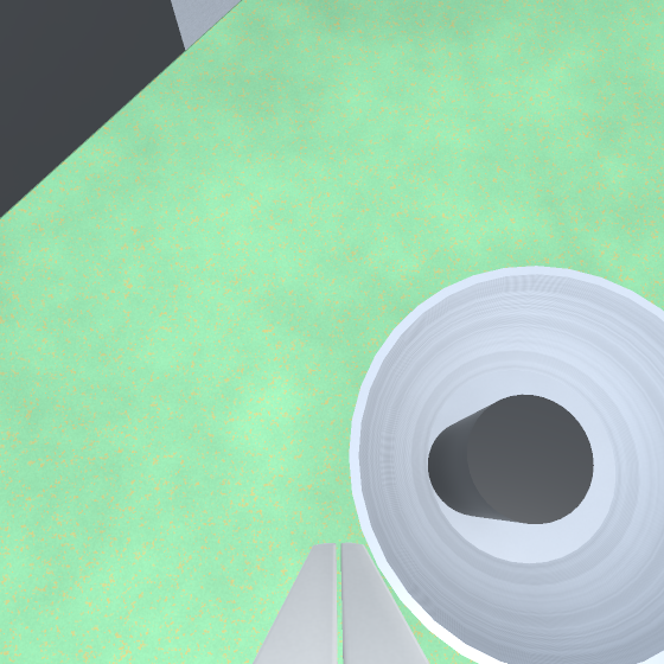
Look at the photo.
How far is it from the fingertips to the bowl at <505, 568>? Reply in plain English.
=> The gap from the gripper tips to the bowl is around 12 cm.
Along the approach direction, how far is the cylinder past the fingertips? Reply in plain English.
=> Counting only the direction the gripper points, the cylinder is ahead of the jaw tips by 5 cm.
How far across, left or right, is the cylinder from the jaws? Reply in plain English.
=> The side offset from the fingertips to the cylinder works out to 5 cm right.
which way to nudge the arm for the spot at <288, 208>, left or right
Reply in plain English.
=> The side of the gripper that the spot at <288, 208> is on is the left.
